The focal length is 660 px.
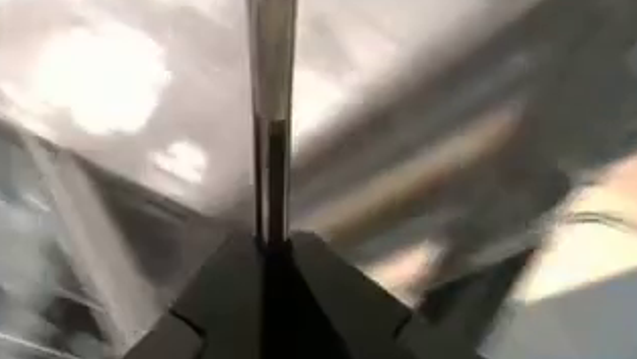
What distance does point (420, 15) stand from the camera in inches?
7.69

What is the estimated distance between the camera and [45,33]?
0.708 ft

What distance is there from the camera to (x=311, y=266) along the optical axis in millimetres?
91

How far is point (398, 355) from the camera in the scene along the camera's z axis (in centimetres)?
6.9

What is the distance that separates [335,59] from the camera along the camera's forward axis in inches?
8.21

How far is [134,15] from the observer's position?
20.7 cm

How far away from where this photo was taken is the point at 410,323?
7.7 cm

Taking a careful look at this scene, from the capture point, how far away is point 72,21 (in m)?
0.211

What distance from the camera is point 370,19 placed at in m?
0.197
